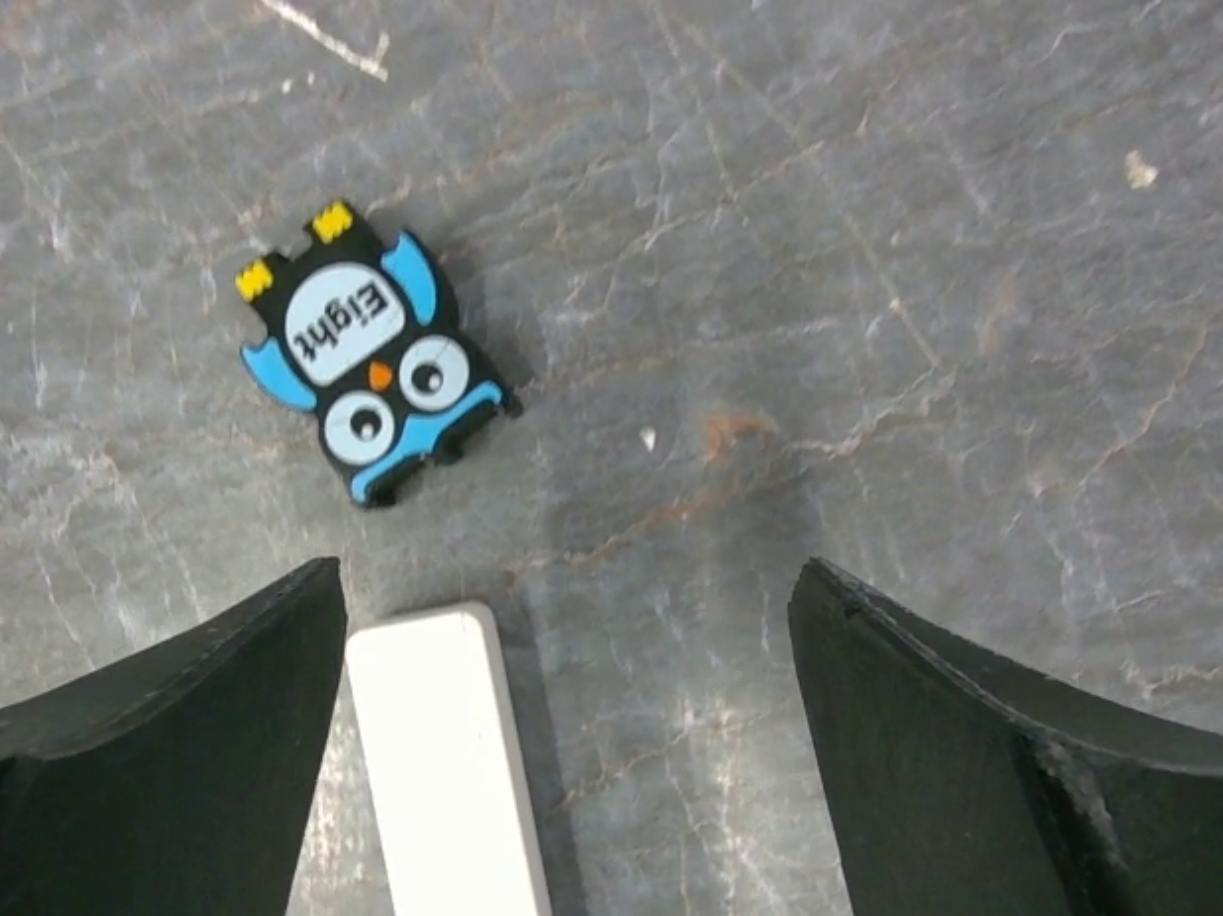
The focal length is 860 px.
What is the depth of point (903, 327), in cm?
22.2
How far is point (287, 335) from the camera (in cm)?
21.4
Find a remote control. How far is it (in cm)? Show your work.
Pixel: (448, 782)
Endpoints: (373, 802), (525, 772)
Apparent size = sqrt((525 - 373)^2 + (802 - 772)^2) = 155 px
Physical size ≈ 3.8 cm
Distance = focal length * physical size / apparent size = 860 * 3.8 / 155 = 21.1 cm
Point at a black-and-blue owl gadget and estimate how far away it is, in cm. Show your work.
Pixel: (375, 361)
Endpoints: (298, 255), (451, 460)
Apparent size = sqrt((451 - 298)^2 + (460 - 255)^2) = 256 px
Physical size ≈ 6.4 cm
Distance = focal length * physical size / apparent size = 860 * 6.4 / 256 = 21.5 cm
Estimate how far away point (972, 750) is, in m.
0.08
